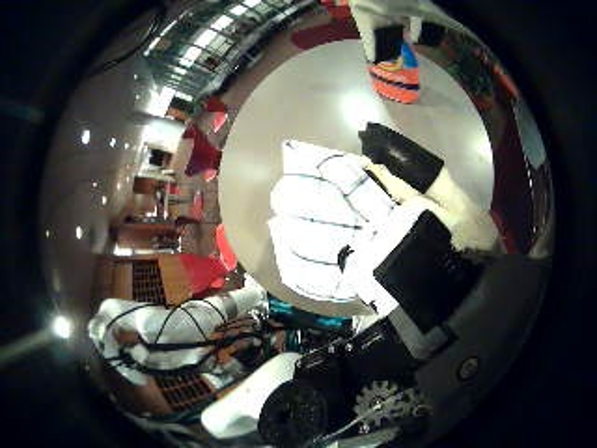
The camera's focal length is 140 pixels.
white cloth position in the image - (321, 224)
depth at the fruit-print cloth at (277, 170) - not in frame
